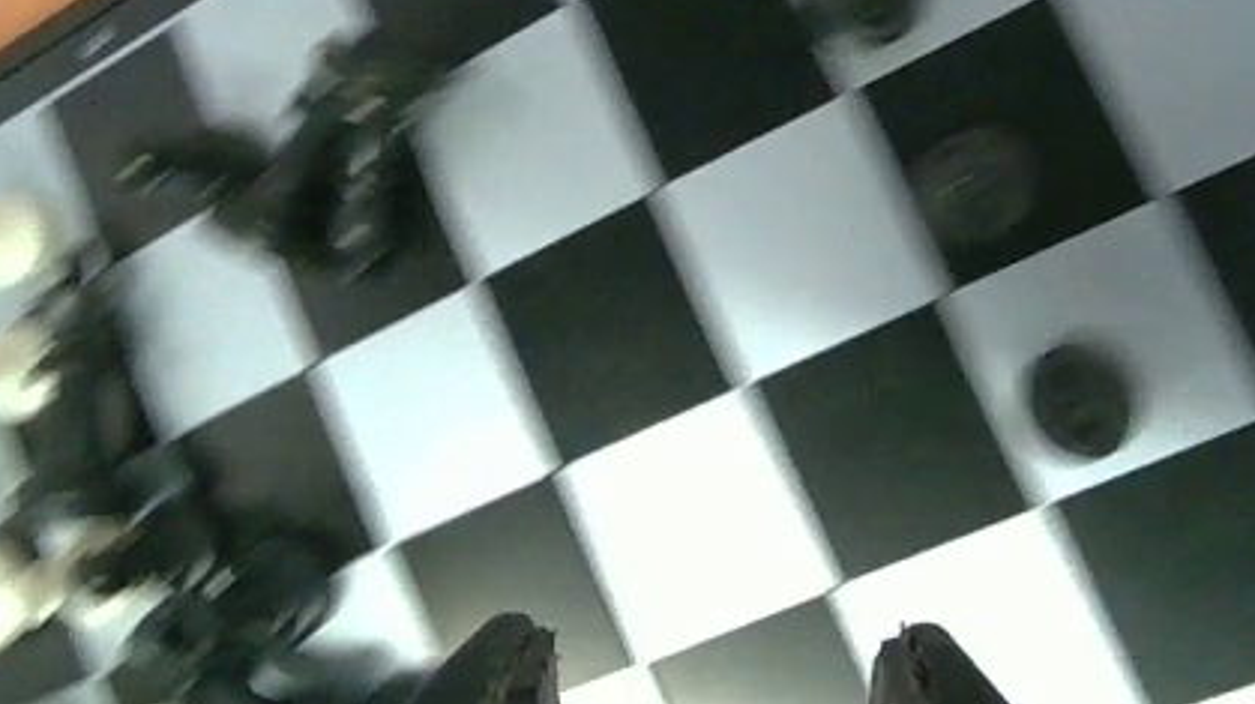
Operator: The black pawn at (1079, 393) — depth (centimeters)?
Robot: 15.4 cm
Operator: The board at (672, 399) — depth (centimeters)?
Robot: 17.3 cm
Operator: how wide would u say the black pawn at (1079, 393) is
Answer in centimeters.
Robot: 1.3 cm
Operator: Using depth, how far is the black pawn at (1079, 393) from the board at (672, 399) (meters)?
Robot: 0.058 m
